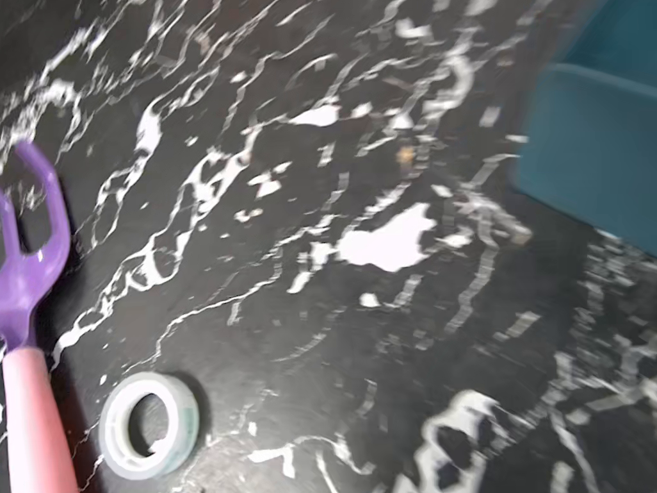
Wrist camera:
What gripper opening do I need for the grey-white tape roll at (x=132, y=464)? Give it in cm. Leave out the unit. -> 4.3
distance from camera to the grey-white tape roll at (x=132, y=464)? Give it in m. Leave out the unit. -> 0.180
